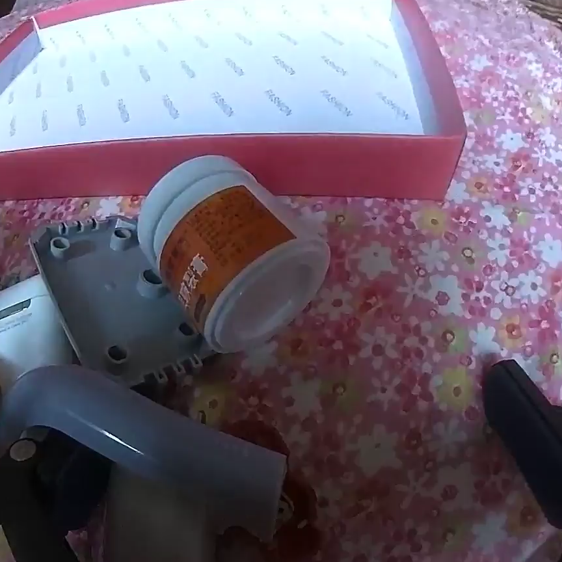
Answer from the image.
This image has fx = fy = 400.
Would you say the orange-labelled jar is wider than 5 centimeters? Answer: no
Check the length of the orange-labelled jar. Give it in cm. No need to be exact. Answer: close to 5 centimeters
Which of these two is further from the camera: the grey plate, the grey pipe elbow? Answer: The grey plate is further.
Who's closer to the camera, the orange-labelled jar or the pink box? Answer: It looks like the orange-labelled jar is nearer.
